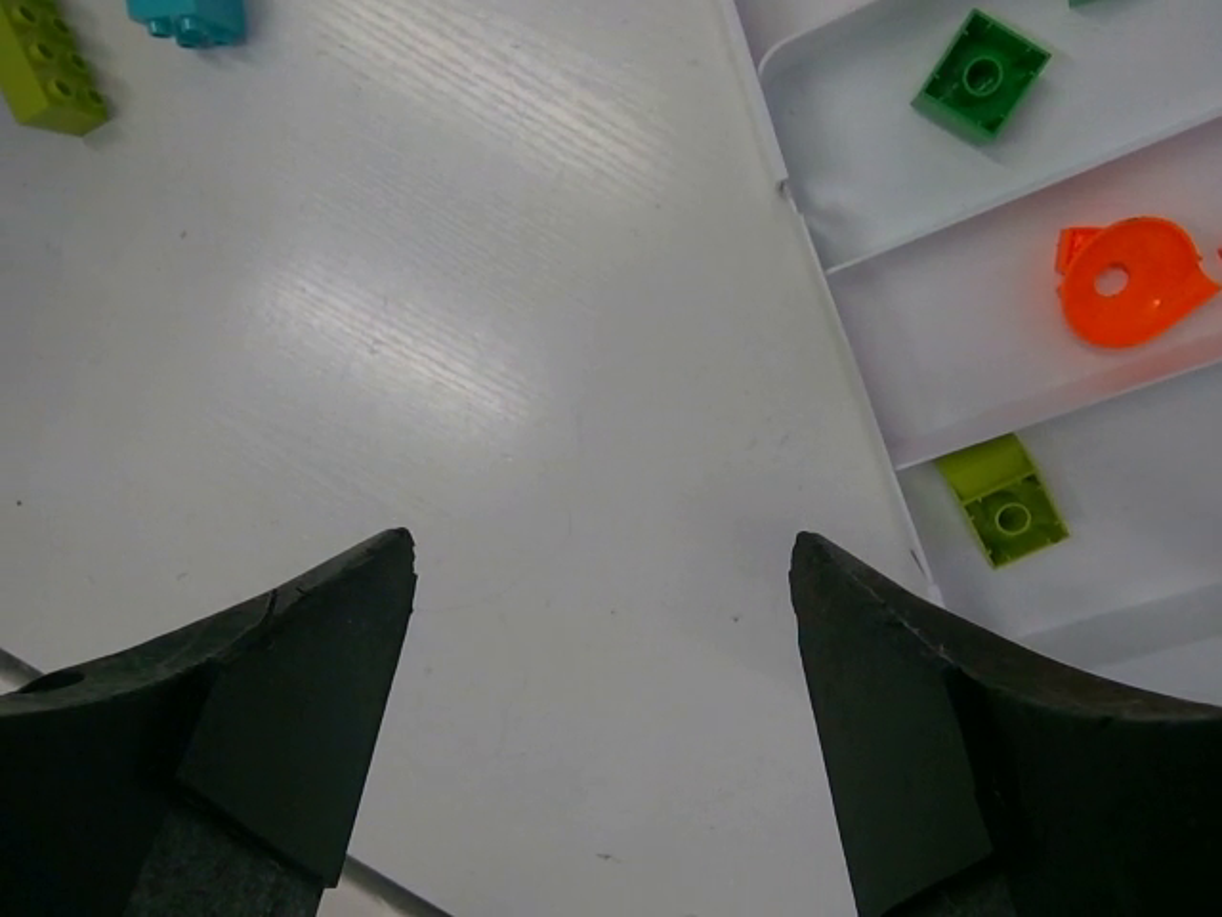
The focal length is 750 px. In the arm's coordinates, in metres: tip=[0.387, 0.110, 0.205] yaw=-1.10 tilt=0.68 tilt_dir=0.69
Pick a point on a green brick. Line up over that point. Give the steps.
Green brick: pixel (995, 478)
Where the gripper would land: (692, 405)
Gap right in the picture ≈ 0.121 m
Gap up in the picture ≈ -0.022 m
Picture right, in the arm's axes = (cos(yaw), sin(yaw)) = (cos(-1.10), sin(-1.10)) = (0.454, -0.891)
Picture up, in the arm's axes = (-sin(yaw), cos(yaw)) = (0.891, 0.454)
Move = gap right · picture right + gap up · picture up = 0.121 · (0.454, -0.891) + (-0.022) · (0.891, 0.454) = (0.035, -0.118) m
Target = tip + move = (0.387, 0.110) + (0.035, -0.118) = (0.422, -0.008) m
Distance to move = √(0.035² + (-0.118)²) = 0.123 m
Lined up to begin with (within 0.02 m)? 0.123 ≥ 0.02, so no
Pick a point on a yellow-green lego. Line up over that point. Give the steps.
Yellow-green lego: pixel (48, 86)
Where the gripper would land: (692, 405)
Gap right in the picture ≈ -0.276 m
Gap up in the picture ≈ 0.136 m
Picture right, in the arm's axes = (cos(yaw), sin(yaw)) = (cos(-1.10), sin(-1.10)) = (0.454, -0.891)
Picture up, in the arm's axes = (-sin(yaw), cos(yaw)) = (0.891, 0.454)
Move = gap right · picture right + gap up · picture up = -0.276 · (0.454, -0.891) + 0.136 · (0.891, 0.454) = (-0.004, 0.308) m
Target = tip + move = (0.387, 0.110) + (-0.004, 0.308) = (0.383, 0.418) m
Distance to move = √((-0.004)² + 0.308²) = 0.308 m
Lined up to begin with (within 0.02 m)? 0.308 ≥ 0.02, so no
